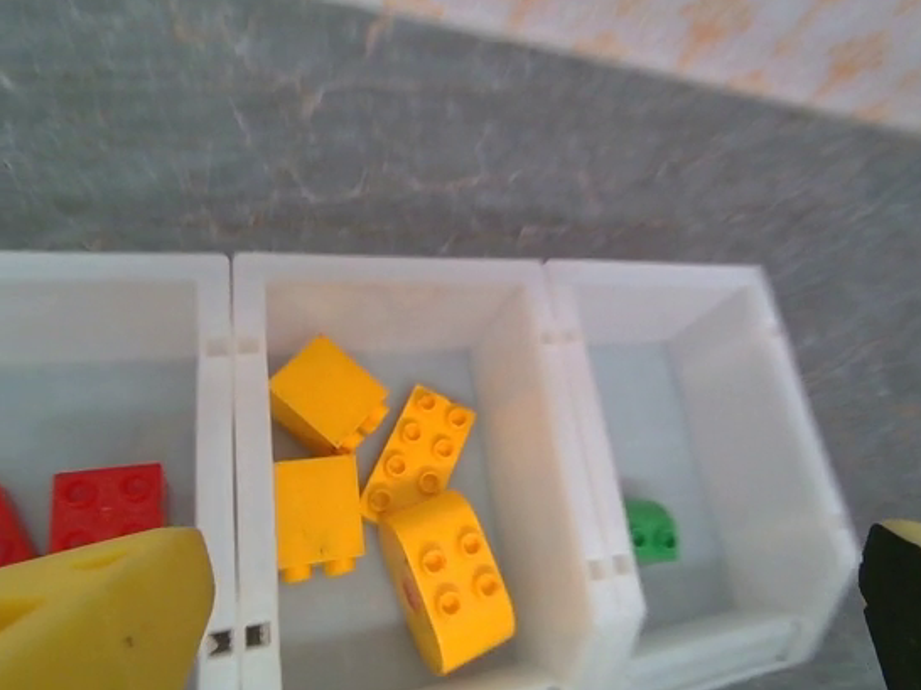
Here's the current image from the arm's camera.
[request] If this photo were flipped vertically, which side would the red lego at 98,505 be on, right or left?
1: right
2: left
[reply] 2
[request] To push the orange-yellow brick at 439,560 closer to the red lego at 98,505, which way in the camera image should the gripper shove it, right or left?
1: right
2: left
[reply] 2
